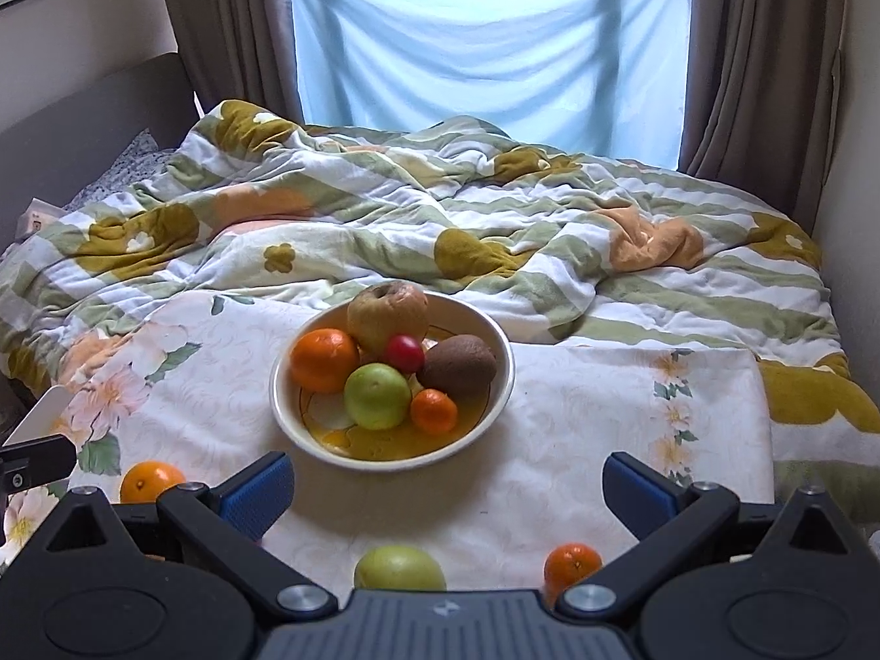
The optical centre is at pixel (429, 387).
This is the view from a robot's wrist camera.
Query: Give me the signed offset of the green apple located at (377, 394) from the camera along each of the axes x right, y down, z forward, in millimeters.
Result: [-48, 39, 351]
